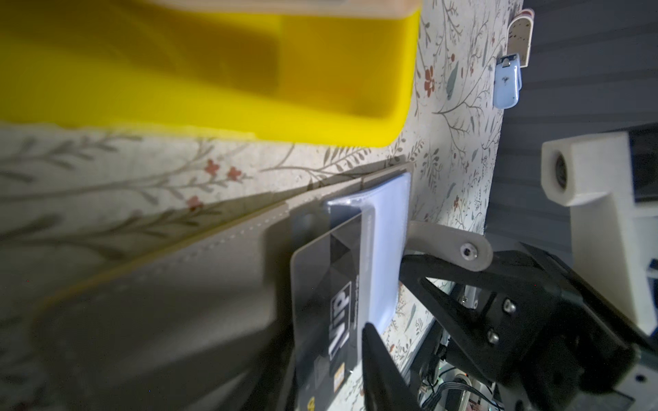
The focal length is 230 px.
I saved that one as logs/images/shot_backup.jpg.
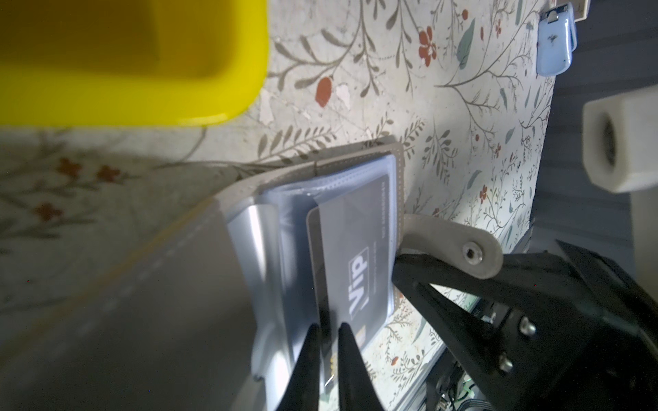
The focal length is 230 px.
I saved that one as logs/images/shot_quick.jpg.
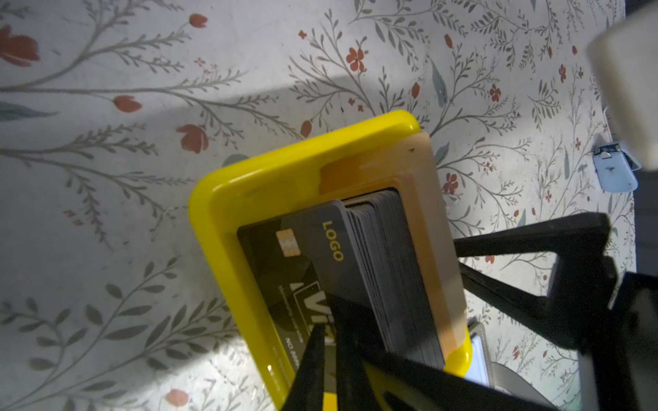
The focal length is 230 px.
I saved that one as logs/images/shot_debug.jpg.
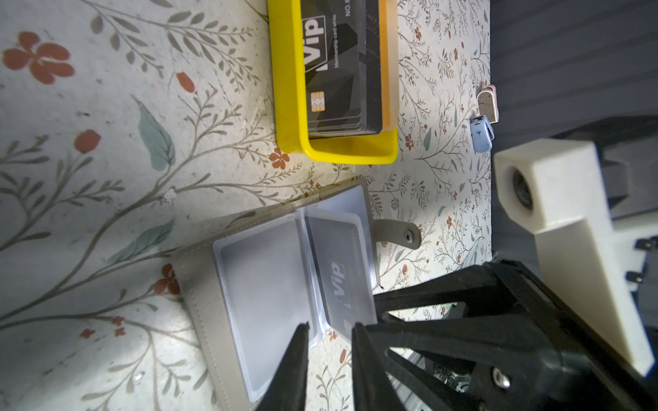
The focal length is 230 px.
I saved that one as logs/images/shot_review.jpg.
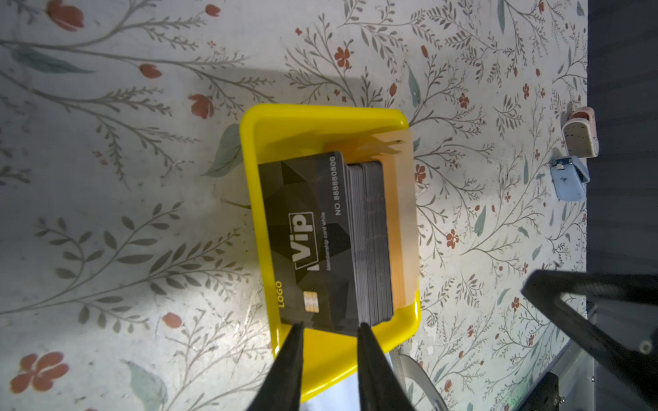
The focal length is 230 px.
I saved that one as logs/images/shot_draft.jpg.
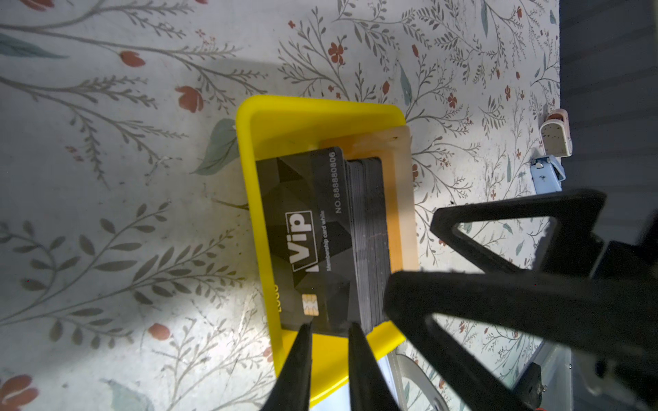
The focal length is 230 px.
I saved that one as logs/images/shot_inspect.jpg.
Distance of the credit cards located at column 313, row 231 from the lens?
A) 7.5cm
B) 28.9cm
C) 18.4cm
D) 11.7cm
D) 11.7cm
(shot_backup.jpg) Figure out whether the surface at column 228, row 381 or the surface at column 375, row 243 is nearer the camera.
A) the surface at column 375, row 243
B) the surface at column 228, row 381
B) the surface at column 228, row 381
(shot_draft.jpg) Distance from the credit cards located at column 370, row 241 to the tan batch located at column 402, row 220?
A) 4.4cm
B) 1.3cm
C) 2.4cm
C) 2.4cm
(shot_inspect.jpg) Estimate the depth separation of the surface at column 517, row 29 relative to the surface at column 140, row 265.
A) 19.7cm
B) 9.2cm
A) 19.7cm
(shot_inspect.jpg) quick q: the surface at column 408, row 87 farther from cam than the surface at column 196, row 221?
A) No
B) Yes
B) Yes
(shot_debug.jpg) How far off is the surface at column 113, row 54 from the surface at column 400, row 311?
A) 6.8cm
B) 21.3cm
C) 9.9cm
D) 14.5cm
D) 14.5cm
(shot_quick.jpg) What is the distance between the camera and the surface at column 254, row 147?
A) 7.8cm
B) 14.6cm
A) 7.8cm
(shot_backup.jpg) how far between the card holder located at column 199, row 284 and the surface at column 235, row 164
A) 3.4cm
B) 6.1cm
A) 3.4cm
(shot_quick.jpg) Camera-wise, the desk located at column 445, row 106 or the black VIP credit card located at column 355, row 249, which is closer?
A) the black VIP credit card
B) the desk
A) the black VIP credit card
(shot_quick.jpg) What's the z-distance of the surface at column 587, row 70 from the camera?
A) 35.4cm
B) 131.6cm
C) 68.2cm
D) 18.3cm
A) 35.4cm
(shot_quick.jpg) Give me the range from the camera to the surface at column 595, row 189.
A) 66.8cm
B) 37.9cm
B) 37.9cm
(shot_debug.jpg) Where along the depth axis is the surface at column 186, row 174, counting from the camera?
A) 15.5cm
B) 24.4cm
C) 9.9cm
C) 9.9cm
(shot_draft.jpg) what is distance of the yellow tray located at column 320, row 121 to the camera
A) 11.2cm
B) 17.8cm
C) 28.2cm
A) 11.2cm
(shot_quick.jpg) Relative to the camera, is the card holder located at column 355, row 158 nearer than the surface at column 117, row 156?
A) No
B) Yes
A) No
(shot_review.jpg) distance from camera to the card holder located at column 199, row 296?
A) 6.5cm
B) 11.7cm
B) 11.7cm
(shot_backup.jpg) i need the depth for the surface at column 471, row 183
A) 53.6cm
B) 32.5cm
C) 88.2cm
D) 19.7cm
B) 32.5cm
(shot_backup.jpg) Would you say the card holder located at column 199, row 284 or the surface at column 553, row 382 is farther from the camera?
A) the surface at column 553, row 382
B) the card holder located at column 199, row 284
A) the surface at column 553, row 382
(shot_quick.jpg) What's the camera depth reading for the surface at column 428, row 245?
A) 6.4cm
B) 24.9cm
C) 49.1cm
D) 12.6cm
D) 12.6cm
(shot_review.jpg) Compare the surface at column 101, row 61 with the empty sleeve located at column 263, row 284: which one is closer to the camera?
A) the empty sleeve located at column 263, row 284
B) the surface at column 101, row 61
B) the surface at column 101, row 61
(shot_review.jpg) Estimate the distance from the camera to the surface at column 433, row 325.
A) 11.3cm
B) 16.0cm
A) 11.3cm
